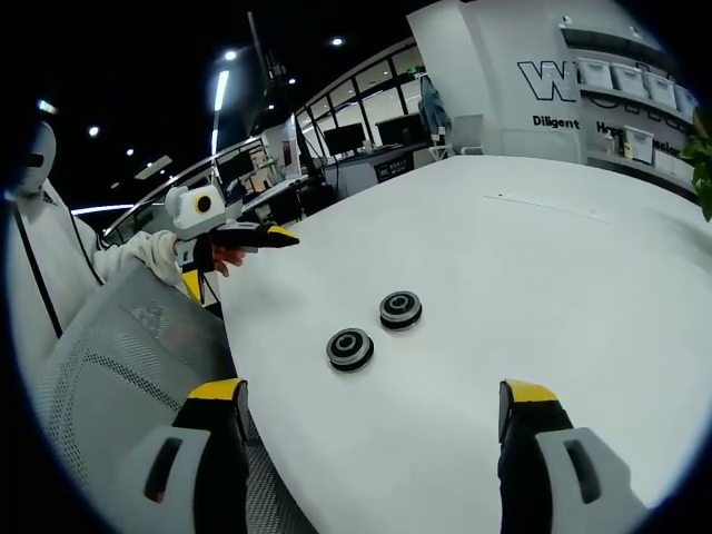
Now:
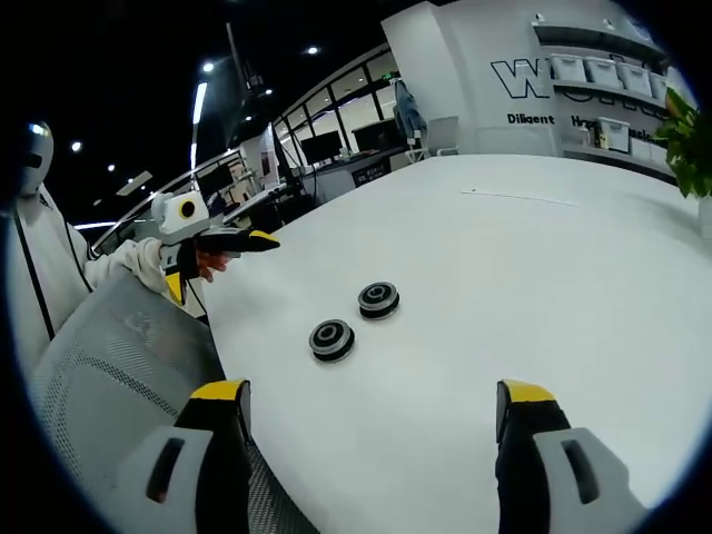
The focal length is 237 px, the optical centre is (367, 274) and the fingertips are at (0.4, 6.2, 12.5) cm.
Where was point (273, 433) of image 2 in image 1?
[281, 434]
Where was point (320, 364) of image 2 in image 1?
[337, 373]
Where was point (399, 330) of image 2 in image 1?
[420, 342]
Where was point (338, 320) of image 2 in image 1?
[358, 330]
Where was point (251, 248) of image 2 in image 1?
[269, 244]
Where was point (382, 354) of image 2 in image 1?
[400, 364]
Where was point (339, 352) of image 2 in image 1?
[358, 363]
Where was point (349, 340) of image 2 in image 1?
[369, 352]
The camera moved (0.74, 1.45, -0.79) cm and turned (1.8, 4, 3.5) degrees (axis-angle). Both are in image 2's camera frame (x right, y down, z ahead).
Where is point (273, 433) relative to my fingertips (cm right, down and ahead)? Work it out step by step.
Match in image 1: (281, 434)
Lens distortion: too large to triangulate
Depth ≈ 15.3 cm
Right of the camera ≈ -7.9 cm
Down from the camera ≈ 13.3 cm
From the fingertips = (right, down, depth) - fingertips = (-7.9, 13.3, 15.3) - (0.4, 6.2, 12.5) = (-8.3, 7.1, 2.8) cm
Between the fingers? no
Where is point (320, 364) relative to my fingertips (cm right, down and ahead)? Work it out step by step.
Match in image 1: (337, 373)
Lens distortion: small
Without the rotation = (337, 373) rotated by (-1.8, -4, -3.5) degrees = (326, 385)
Disparity in y = 385 - 364 = 21 px
Pixels from centre = 385 - 274 = 111 px
Depth = (focal length × move down - pixels from centre × move ahead) / disparity = (237 × 1.45 - 111 × (-0.79)) / 21 = (343.65 - (-87.69)) / 21 = 431.34 / 21 = 20.5 cm
Right of the camera ≈ -4.3 cm
Down from the camera ≈ 8.4 cm
From the fingertips = (right, down, depth) - fingertips = (-4.3, 8.4, 20.5) - (0.4, 6.2, 12.5) = (-4.7, 2.2, 8.0) cm
Between the fingers? no
